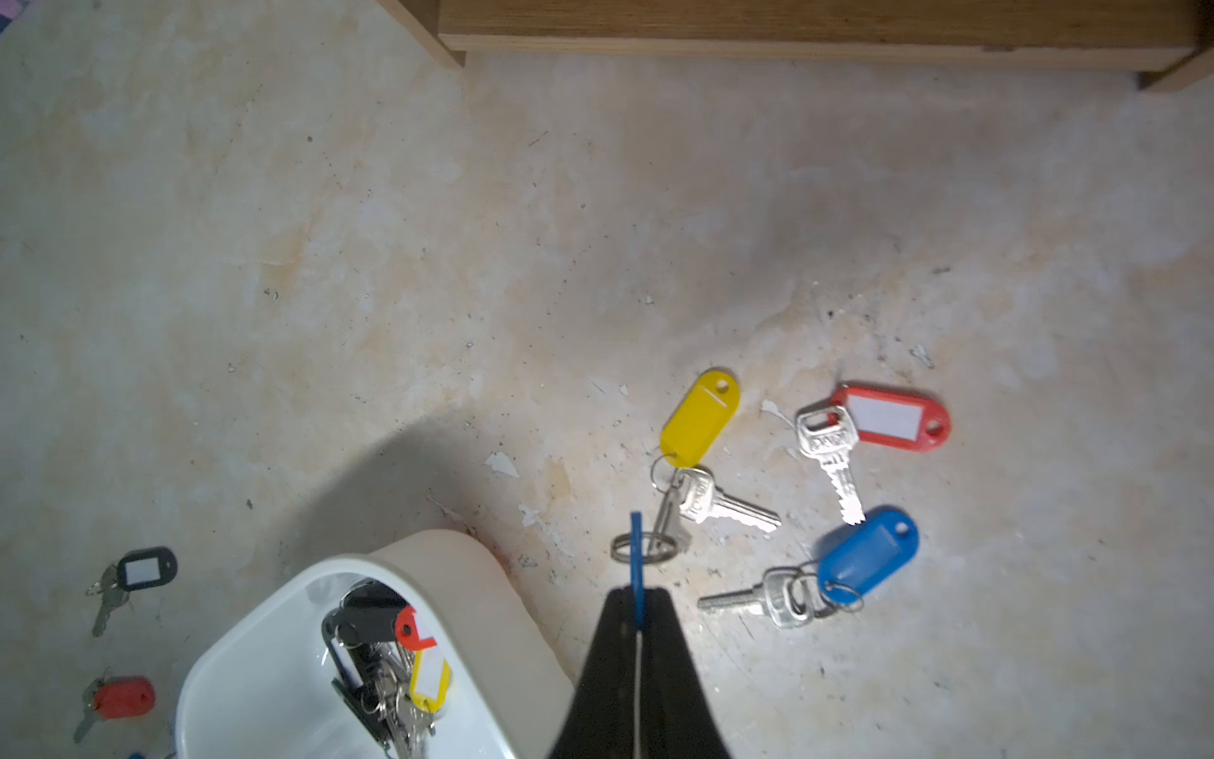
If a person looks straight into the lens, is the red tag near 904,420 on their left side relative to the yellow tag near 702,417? yes
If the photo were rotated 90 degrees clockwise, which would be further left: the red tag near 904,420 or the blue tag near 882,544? the blue tag
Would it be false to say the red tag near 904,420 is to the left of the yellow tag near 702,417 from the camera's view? yes
